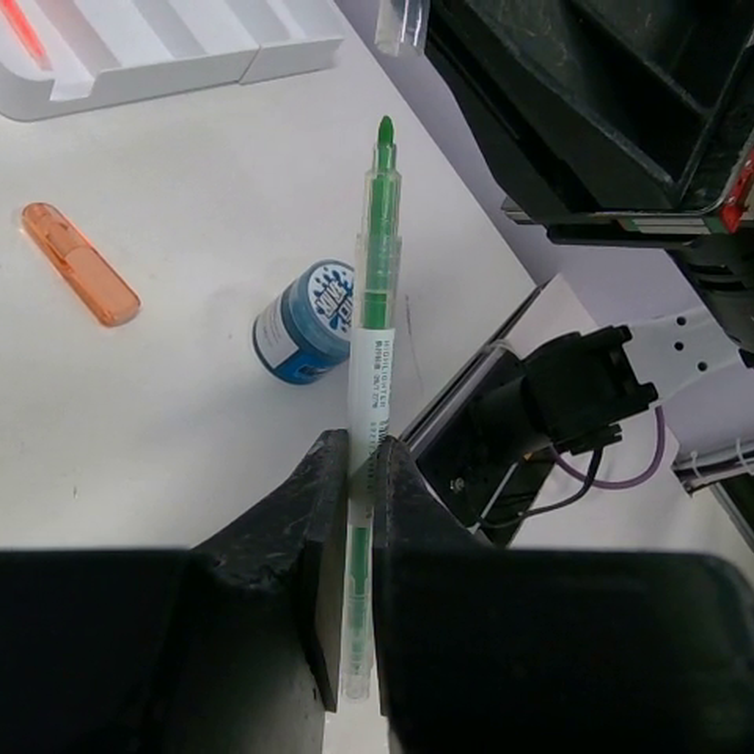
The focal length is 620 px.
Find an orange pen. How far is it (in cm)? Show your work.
Position in the image: (101, 289)
Opposite edges: (28, 205), (128, 320)
Apparent size = √((128 − 28)² + (320 − 205)²) = 152 px
Physical size ≈ 8.7 cm
Depth = focal length × physical size / apparent size = 620 × 8.7 / 152 = 35.5 cm
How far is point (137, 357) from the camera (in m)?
0.374
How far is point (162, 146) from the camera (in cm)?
44.9
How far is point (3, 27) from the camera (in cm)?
40.0
